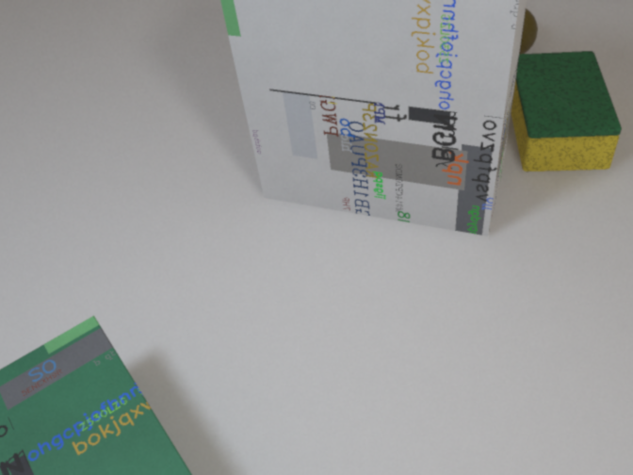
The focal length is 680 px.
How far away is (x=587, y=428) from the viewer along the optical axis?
0.361m

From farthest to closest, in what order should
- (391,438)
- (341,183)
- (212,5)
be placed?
(212,5)
(341,183)
(391,438)

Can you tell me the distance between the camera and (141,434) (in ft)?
1.047

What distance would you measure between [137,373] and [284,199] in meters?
0.161

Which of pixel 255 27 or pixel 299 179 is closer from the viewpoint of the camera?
pixel 255 27

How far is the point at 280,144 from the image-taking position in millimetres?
455

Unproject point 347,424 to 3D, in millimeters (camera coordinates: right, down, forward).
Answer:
(17, 103, 377)

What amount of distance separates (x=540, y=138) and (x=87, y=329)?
316 millimetres

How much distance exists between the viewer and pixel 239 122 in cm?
56.5

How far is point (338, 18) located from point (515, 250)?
190 mm

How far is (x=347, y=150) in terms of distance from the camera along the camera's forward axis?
439mm

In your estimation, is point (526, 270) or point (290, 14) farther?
point (526, 270)

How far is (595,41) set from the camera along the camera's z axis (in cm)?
59.0

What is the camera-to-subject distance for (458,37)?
1.159 ft

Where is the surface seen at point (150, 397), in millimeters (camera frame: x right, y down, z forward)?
(-97, 93, 401)

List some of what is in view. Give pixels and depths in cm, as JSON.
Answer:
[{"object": "sponge", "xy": [563, 113], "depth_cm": 47.4}]

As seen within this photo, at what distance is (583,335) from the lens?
0.399 m

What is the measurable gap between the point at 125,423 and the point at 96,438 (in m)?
0.014
